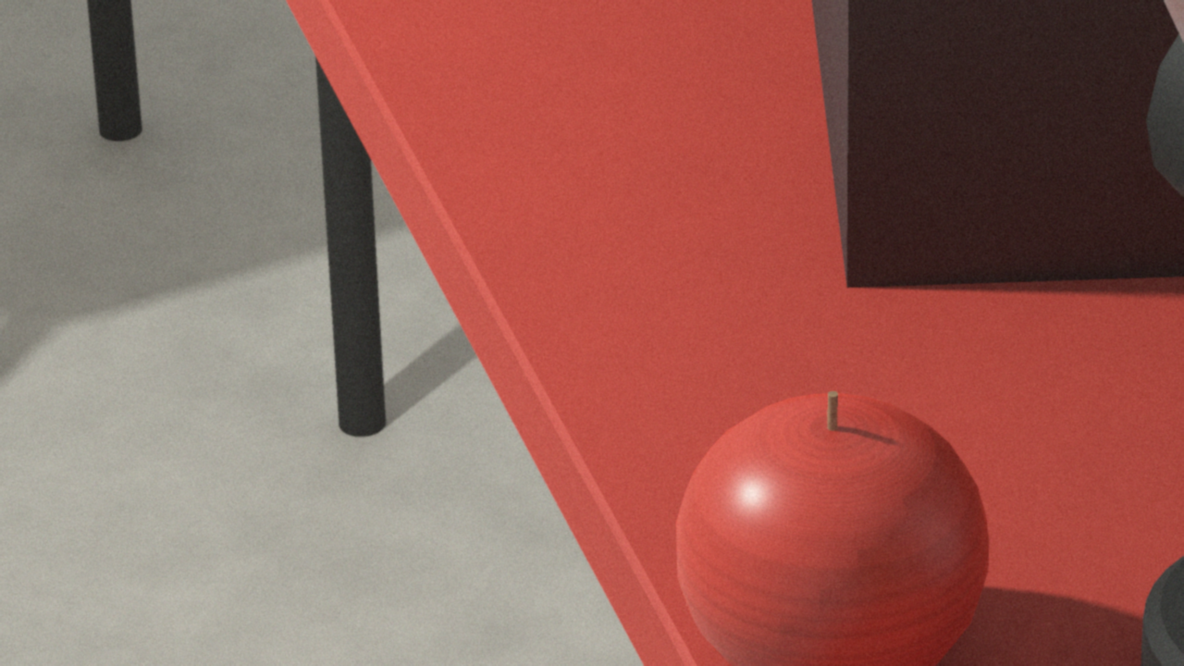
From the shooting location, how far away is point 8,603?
273.8 centimetres

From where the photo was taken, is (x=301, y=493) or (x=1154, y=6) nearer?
(x=1154, y=6)

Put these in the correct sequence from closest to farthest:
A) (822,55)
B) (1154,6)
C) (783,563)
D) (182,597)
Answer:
(783,563), (1154,6), (822,55), (182,597)

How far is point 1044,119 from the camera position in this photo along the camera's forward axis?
1363 millimetres

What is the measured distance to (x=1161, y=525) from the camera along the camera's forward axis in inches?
50.88

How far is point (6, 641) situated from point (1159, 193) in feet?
4.700

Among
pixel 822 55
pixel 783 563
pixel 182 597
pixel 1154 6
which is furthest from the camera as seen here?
pixel 182 597

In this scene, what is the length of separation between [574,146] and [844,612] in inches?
11.97

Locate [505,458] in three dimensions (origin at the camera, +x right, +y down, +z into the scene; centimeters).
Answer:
(-5.0, 7.3, 284.4)

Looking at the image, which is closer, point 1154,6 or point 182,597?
point 1154,6

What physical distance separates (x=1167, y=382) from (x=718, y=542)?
0.199 m

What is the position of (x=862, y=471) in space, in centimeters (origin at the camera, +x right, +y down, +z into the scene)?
(6.6, 3.4, 119.5)

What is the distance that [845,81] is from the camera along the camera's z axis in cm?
136.4

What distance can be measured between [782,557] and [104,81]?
1982 millimetres

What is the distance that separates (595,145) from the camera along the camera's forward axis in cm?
146.0

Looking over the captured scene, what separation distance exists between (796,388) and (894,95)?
0.086 meters

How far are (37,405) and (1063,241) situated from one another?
1.587 metres

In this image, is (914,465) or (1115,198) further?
(1115,198)

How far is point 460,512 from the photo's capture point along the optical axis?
2800 mm

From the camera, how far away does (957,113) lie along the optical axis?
1361mm

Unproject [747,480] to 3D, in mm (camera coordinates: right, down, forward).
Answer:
(38, 36, 1200)

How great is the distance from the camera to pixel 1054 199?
54.22 inches

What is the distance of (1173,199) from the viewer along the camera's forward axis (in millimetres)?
1378
